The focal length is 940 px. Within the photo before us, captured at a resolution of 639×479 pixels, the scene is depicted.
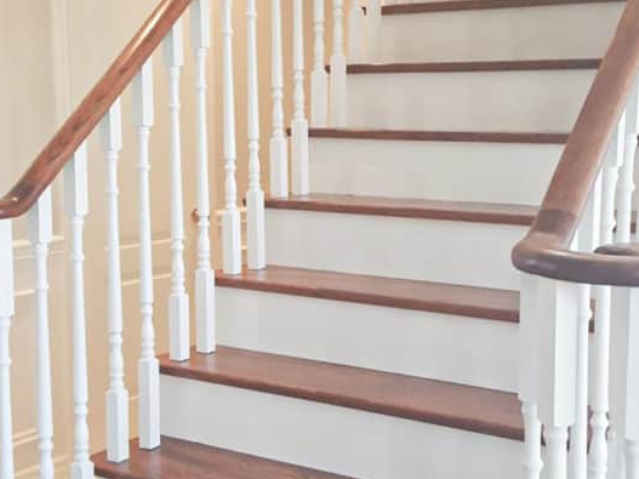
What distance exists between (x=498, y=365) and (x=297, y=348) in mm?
602

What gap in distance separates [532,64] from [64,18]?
1684 mm

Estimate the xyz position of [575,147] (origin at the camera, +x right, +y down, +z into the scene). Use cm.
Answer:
(41, -15, 150)

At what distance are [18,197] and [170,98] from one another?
0.51 metres

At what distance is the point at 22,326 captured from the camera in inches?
131

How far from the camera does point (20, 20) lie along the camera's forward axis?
10.7ft

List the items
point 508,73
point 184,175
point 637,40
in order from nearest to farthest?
point 637,40 → point 508,73 → point 184,175

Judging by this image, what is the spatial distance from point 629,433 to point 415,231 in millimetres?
1423

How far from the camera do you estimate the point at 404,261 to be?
8.96 feet

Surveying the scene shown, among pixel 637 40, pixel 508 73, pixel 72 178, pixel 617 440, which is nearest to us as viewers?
pixel 617 440

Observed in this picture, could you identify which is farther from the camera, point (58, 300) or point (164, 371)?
point (58, 300)

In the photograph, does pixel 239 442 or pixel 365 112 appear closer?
pixel 239 442

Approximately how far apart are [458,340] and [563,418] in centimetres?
106

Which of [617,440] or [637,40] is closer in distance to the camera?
[617,440]

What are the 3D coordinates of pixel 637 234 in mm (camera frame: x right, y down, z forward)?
(661, -10, 1944)

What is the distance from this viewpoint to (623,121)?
1.66 m

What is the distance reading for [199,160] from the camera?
105 inches

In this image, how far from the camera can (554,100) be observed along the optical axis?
9.69 feet

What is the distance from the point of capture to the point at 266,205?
296 centimetres

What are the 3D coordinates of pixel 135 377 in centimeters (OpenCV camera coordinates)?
(-77, 58, 394)

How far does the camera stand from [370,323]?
8.35ft

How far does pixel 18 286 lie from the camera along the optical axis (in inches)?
129

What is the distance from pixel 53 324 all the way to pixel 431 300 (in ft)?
5.31
